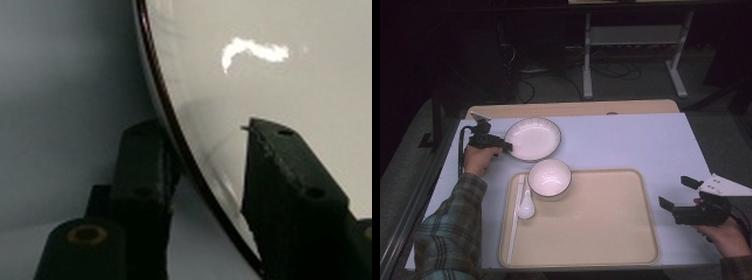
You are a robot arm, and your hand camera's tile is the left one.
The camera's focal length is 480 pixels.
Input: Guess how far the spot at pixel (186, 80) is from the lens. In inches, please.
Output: 4.3 in
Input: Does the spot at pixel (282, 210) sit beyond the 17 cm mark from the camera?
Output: nope
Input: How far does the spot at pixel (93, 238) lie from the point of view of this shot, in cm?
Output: 6.5 cm
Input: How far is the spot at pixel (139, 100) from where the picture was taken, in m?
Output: 0.115 m
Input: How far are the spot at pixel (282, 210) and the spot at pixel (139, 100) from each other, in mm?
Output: 51 mm
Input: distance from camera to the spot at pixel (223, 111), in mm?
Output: 115 mm
